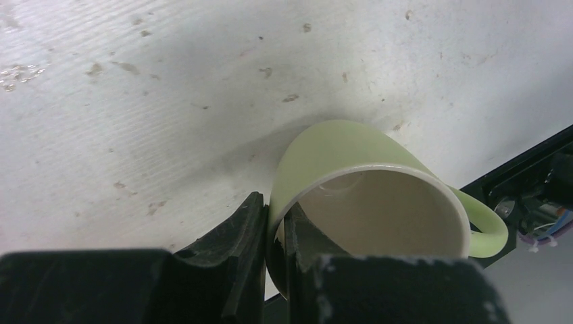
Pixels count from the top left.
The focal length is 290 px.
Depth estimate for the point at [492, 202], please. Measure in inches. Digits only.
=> 12.0
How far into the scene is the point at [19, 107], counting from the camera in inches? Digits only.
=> 5.8
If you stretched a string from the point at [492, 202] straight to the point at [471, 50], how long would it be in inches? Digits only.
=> 6.5
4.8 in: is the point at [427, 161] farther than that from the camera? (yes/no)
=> yes
